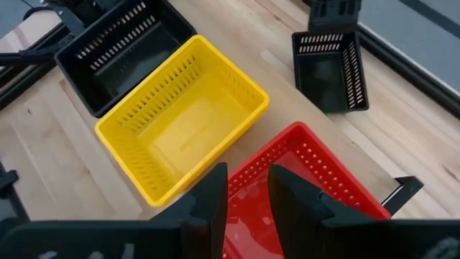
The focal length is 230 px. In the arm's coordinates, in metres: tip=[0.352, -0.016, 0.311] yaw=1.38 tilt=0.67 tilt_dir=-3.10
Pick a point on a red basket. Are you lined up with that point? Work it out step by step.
Red basket: at (295, 150)
Where the gripper would land if lowered straight down: (266, 192)
Error right in the image ~ 0.036 m
Error up in the image ~ 0.039 m
Image right, in the arm's axes = (cos(yaw), sin(yaw)) = (cos(1.38), sin(1.38)) = (0.190, 0.982)
Image up, in the arm's axes = (-sin(yaw), cos(yaw)) = (-0.982, 0.190)
Move = error right * image right + error up * image up = 0.036 * (0.190, 0.982) + 0.039 * (-0.982, 0.190) = (-0.031, 0.043) m
Target = tip + move = (0.352, -0.016) + (-0.031, 0.043) = (0.321, 0.027) m
Length of the move = sqrt((-0.031)**2 + 0.043**2) = 0.053 m
Lined up (within 0.02 m)? 0.053 >= 0.02, so no
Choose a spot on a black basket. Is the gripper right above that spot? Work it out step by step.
Black basket: at (328, 63)
Where the gripper would land if lowered straight down: (266, 192)
Error right in the image ~ 0.130 m
Error up in the image ~ 0.243 m
Image right, in the arm's axes = (cos(yaw), sin(yaw)) = (cos(1.38), sin(1.38)) = (0.190, 0.982)
Image up, in the arm's axes = (-sin(yaw), cos(yaw)) = (-0.982, 0.190)
Move = error right * image right + error up * image up = 0.130 * (0.190, 0.982) + 0.243 * (-0.982, 0.190) = (-0.214, 0.174) m
Target = tip + move = (0.352, -0.016) + (-0.214, 0.174) = (0.138, 0.158) m
Length of the move = sqrt((-0.214)**2 + 0.174**2) = 0.276 m
Lined up (within 0.02 m)? 0.276 >= 0.02, so no
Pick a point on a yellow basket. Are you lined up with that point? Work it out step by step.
Yellow basket: at (173, 125)
Where the gripper would land if lowered straight down: (266, 192)
Error right in the image ~ -0.110 m
Error up in the image ~ 0.078 m
Image right, in the arm's axes = (cos(yaw), sin(yaw)) = (cos(1.38), sin(1.38)) = (0.190, 0.982)
Image up, in the arm's axes = (-sin(yaw), cos(yaw)) = (-0.982, 0.190)
Move = error right * image right + error up * image up = -0.110 * (0.190, 0.982) + 0.078 * (-0.982, 0.190) = (-0.097, -0.093) m
Target = tip + move = (0.352, -0.016) + (-0.097, -0.093) = (0.255, -0.109) m
Length of the move = sqrt((-0.097)**2 + (-0.093)**2) = 0.134 m
Lined up (within 0.02 m)? 0.134 >= 0.02, so no
